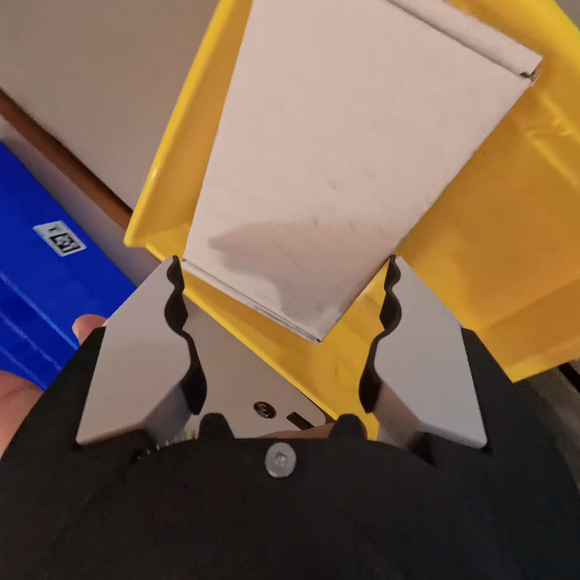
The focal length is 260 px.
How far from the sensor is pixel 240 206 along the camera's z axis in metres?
0.14

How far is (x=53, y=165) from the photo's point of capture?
28.2 cm

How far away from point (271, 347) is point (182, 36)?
25.8 cm

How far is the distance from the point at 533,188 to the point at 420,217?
0.444 feet

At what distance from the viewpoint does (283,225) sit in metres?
0.14

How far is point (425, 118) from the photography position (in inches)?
3.95

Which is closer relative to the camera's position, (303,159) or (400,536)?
(400,536)

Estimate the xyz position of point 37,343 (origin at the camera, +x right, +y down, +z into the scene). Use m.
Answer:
(-0.373, 0.077, 0.381)

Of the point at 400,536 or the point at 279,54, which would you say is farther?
the point at 279,54

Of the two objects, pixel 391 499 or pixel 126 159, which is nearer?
pixel 391 499

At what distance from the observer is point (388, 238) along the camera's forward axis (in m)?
0.13

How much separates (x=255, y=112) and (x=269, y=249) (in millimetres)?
65

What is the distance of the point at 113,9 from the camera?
20.3cm

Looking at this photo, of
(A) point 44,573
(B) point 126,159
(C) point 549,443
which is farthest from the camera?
(B) point 126,159

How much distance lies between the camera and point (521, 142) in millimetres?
173

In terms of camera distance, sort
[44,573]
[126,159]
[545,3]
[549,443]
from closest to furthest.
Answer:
1. [44,573]
2. [549,443]
3. [545,3]
4. [126,159]

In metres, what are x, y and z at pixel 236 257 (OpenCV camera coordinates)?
(-0.032, -0.020, 0.153)

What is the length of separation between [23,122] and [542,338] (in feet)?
1.76

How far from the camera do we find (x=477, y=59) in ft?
0.29

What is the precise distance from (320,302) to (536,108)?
0.451ft

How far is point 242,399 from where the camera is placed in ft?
1.27

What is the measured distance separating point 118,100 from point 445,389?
0.33 metres

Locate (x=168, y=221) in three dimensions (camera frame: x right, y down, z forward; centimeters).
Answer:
(-9.4, -5.3, 19.7)
